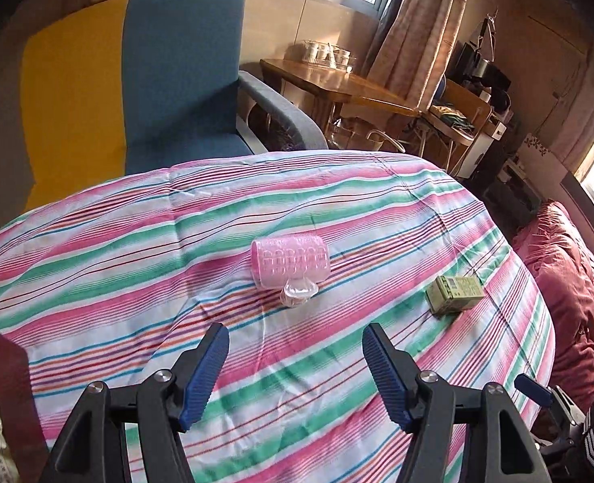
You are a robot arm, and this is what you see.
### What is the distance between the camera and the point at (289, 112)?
roughly 51.3 centimeters

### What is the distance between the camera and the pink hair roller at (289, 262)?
roughly 20.2 centimeters

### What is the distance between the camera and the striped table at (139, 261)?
roughly 19.7 centimeters

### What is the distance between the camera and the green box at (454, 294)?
roughly 21.8 centimeters

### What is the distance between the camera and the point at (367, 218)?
roughly 30.5 centimeters

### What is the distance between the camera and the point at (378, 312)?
roughly 22.1 centimeters

